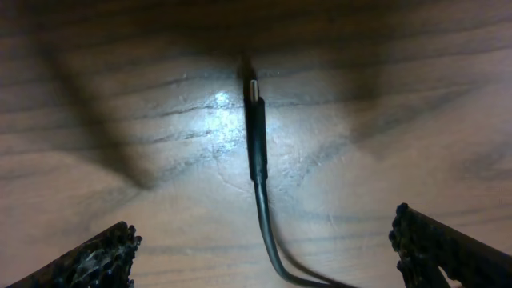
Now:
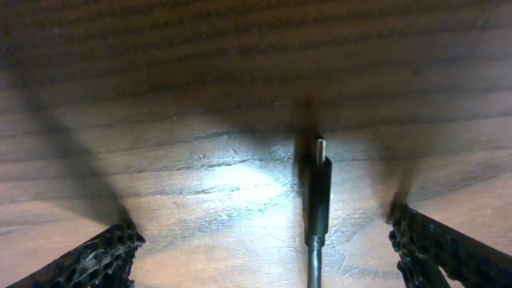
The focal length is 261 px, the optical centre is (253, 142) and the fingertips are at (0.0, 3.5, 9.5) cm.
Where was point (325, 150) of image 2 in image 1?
[258, 90]
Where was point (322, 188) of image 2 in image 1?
[256, 125]
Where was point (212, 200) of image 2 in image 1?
[170, 148]
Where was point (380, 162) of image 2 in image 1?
[313, 106]
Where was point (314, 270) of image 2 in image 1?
[261, 204]
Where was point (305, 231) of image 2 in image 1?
[250, 170]
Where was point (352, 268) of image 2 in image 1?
[306, 213]
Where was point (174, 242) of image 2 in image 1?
[140, 192]
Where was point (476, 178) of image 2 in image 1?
[398, 121]
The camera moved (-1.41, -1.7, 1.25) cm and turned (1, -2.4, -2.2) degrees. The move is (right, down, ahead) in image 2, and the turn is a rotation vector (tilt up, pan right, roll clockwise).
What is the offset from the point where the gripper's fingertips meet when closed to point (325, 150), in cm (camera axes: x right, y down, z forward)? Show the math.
In image 1: (258, 90)
Lens distortion: small
Without the rotation = (258, 90) rotated by (-1, 2.4, 2.2) degrees = (271, 95)
Shift in y = 95 - 150 = -55 px
Pixels from centre = 95 - 142 = -47 px
Depth = (focal length · move down - pixels from centre · move ahead) / shift = (261 · (-1.7) - (-47) · 1.25) / (-55) = (-443.7 - (-58.75)) / (-55) = -384.95 / (-55) = 7.0 cm
Right of the camera = (x - centre x) · depth / focal length = (325 - 253) · 7.0 / 261 = 1.9 cm
Down from the camera = (y - centre y) · depth / focal length = (150 - 142) · 7.0 / 261 = 0.2 cm
From the fingertips = (right, down, depth) - fingertips = (1.9, 0.2, 7.0) - (0.0, 3.5, 9.5) = (1.9, -3.3, -2.5) cm
Would the fingertips close on that exact spot? no
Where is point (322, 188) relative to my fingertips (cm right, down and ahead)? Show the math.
In image 1: (256, 125)
Lens distortion: small
Without the rotation = (256, 125) rotated by (-1, 2.4, 2.2) degrees = (267, 130)
Shift in y = 130 - 188 = -58 px
Pixels from centre = 130 - 142 = -12 px
Depth = (focal length · move down - pixels from centre · move ahead) / shift = (261 · (-1.7) - (-12) · 1.25) / (-58) = (-443.7 - (-15)) / (-58) = -428.7 / (-58) = 7.4 cm
Right of the camera = (x - centre x) · depth / focal length = (322 - 253) · 7.4 / 261 = 2.0 cm
Down from the camera = (y - centre y) · depth / focal length = (188 - 142) · 7.4 / 261 = 1.3 cm
From the fingertips = (right, down, depth) - fingertips = (2.0, 1.3, 7.4) - (0.0, 3.5, 9.5) = (2.0, -2.2, -2.1) cm
Would the fingertips close on that exact spot? no
